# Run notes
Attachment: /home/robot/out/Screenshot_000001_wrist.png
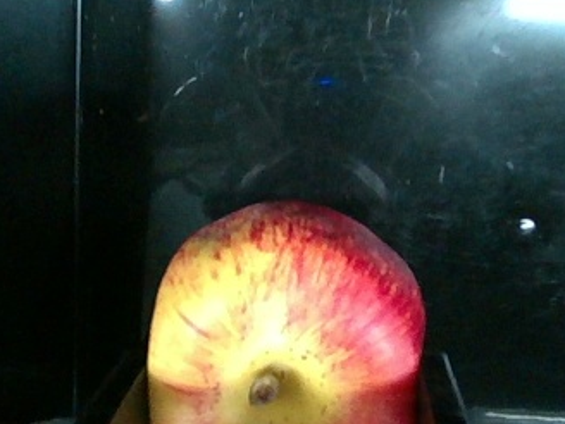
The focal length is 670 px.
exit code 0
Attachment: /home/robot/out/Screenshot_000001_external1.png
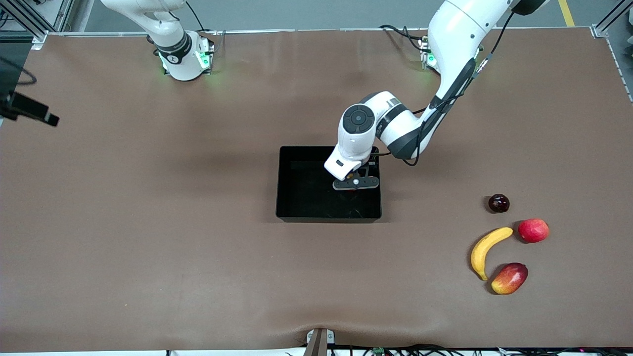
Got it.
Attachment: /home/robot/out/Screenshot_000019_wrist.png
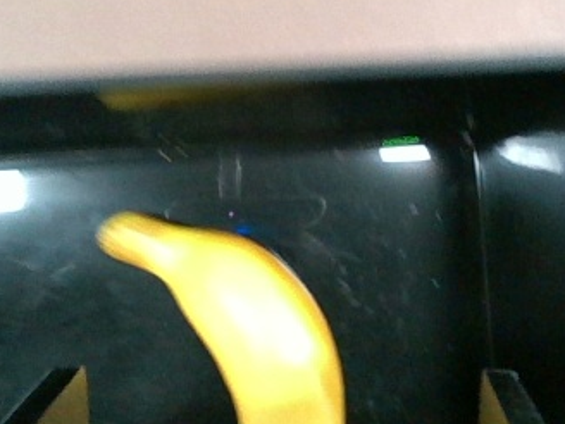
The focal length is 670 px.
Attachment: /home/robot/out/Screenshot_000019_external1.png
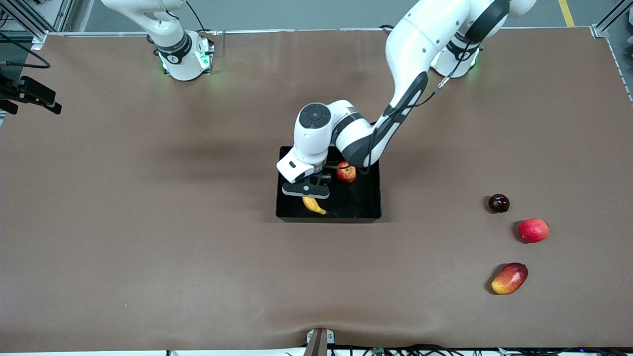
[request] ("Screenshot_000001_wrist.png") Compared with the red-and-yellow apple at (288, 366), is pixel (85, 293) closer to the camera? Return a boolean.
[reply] false
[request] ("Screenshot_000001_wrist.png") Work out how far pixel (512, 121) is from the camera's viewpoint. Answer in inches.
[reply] about 8 inches
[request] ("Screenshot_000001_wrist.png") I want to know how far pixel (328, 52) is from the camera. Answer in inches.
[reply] about 8 inches
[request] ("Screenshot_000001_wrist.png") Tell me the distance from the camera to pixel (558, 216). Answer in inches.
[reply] about 8 inches
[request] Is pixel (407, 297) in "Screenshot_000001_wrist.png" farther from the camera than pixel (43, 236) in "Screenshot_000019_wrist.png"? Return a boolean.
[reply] false
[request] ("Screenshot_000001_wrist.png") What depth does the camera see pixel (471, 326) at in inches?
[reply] about 9 inches
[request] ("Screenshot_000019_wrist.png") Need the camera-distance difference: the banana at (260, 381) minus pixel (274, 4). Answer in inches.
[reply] about -2 inches
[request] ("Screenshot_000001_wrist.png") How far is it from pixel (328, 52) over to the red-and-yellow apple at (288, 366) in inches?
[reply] about 4 inches
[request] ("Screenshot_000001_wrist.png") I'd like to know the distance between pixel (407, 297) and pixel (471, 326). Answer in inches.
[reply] about 3 inches
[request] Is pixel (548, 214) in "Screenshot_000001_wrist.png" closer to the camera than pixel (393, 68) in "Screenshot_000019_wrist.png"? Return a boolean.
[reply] false
